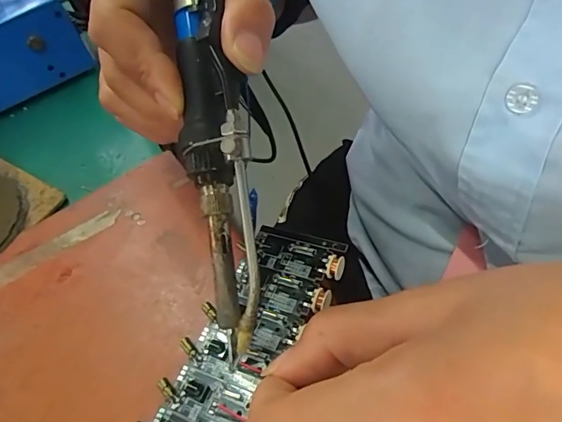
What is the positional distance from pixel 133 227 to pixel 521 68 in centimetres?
18.9

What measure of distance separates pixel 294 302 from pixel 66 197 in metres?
0.195

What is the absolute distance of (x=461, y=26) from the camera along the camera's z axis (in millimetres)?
181

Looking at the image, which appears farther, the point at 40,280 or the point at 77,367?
the point at 40,280

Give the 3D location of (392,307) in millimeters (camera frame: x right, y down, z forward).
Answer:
(34, 28, 134)

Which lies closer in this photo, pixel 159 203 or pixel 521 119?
pixel 521 119

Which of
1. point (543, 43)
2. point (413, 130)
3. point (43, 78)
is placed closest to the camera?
point (543, 43)

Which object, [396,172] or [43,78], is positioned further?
[43,78]

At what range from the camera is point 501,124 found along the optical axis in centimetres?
17.7

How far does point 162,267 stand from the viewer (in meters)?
0.209

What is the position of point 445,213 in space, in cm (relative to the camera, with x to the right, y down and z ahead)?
(10.5, 0.0, 28.1)

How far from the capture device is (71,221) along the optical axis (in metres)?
0.238

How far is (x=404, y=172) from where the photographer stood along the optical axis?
1.027ft

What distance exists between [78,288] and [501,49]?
0.696ft

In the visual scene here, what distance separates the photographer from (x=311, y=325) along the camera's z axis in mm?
144

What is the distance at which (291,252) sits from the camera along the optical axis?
0.195 metres

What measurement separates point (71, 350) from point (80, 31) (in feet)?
0.944

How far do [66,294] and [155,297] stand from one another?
45 mm

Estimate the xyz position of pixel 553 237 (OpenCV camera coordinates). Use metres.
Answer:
(0.115, 0.010, 0.185)

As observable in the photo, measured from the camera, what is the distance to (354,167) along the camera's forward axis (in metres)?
0.385

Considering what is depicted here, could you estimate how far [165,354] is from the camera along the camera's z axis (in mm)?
182

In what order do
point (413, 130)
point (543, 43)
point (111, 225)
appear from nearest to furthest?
point (543, 43) < point (413, 130) < point (111, 225)

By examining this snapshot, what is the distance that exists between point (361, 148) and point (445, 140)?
19.4cm
